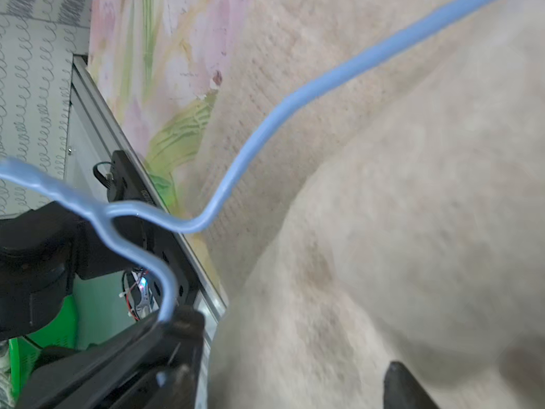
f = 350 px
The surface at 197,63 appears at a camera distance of 27.7 cm.
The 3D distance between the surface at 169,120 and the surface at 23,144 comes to 38.8 cm.
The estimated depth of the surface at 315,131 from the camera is 16.9 cm.
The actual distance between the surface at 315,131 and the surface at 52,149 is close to 58.5 cm.
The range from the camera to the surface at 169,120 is 32.2 cm.
